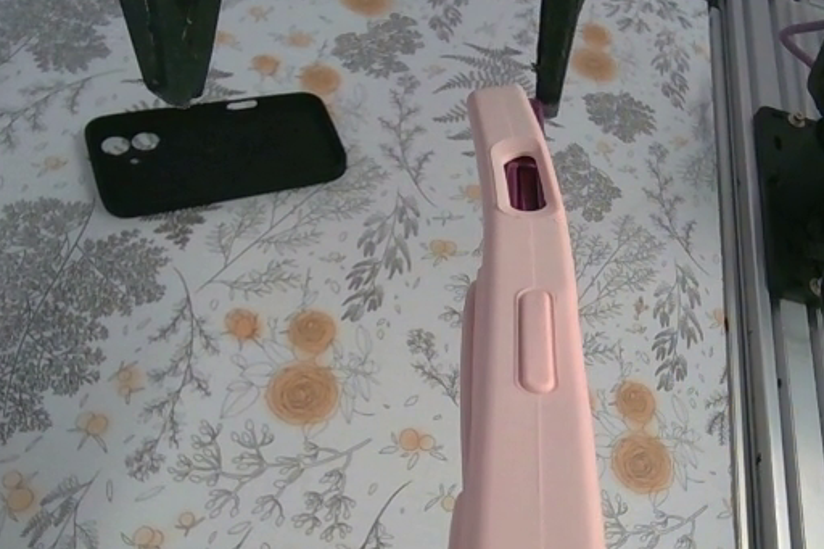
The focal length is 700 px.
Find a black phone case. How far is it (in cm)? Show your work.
Position in the image: (251, 147)
Edges: (94, 171), (335, 130)
Span in the image = sqrt((335 - 94)**2 + (171 - 130)**2) = 244 px
Actual span ~ 15.3 cm
Distance from the camera = focal length * actual span / span in the image = 700 * 15.3 / 244 = 43.9 cm
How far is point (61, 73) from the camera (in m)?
0.457
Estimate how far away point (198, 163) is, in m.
0.446
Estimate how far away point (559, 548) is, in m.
0.061
